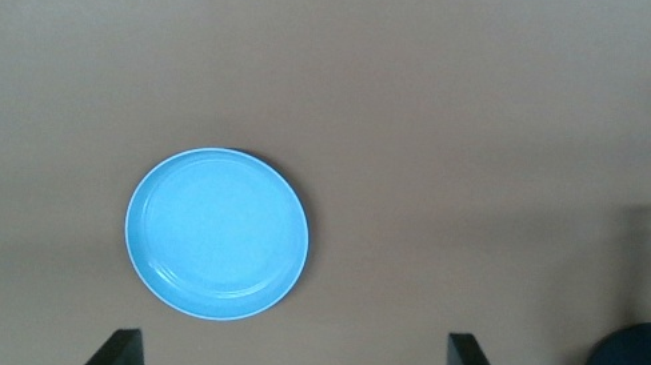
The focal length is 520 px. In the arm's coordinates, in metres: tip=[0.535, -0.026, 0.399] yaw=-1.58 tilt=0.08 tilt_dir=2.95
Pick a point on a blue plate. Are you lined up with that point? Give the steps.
Blue plate: pixel (216, 223)
Spot straight below the gripper: (325, 140)
Error right in the picture ≈ -0.122 m
Error up in the picture ≈ -0.091 m
Picture right, in the arm's axes = (cos(yaw), sin(yaw)) = (cos(-1.58), sin(-1.58)) = (-0.009, -1.000)
Picture up, in the arm's axes = (-sin(yaw), cos(yaw)) = (1.000, -0.009)
Move = error right · picture right + error up · picture up = -0.122 · (-0.009, -1.000) + (-0.091) · (1.000, -0.009) = (-0.090, 0.123) m
New position = tip + move = (0.535, -0.026) + (-0.090, 0.123) = (0.445, 0.097) m
Distance to move = √((-0.090)² + 0.123²) = 0.152 m
Lined up (within 0.02 m)? 0.152 ≥ 0.02, so no
